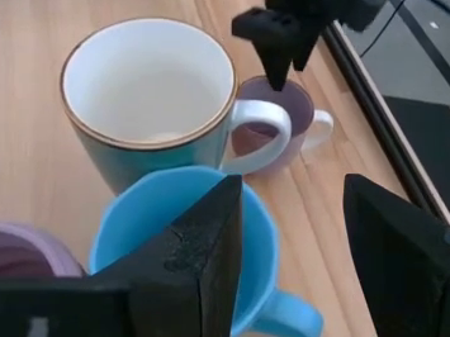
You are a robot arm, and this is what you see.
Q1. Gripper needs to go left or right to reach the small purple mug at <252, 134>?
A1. left

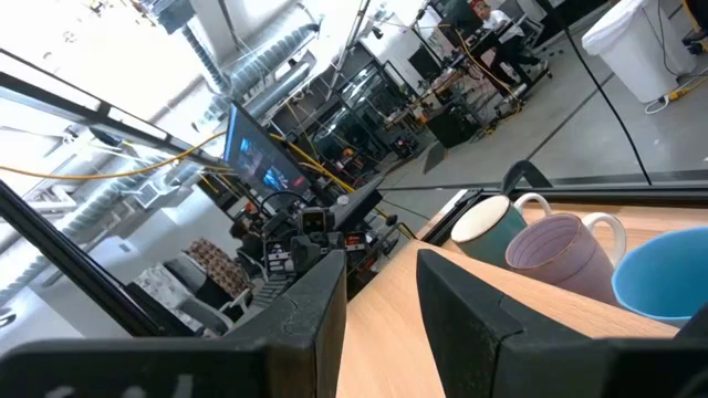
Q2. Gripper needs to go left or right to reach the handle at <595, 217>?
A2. right

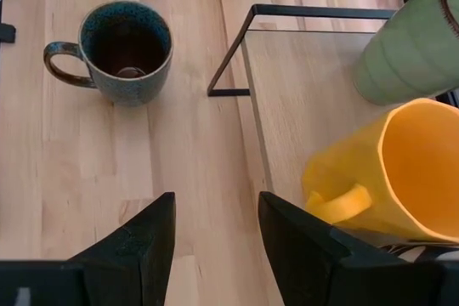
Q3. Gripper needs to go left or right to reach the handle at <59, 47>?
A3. left

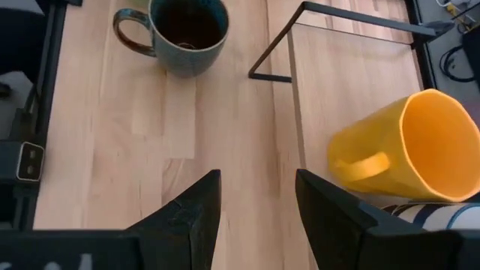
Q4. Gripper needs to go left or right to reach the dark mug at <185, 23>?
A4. left

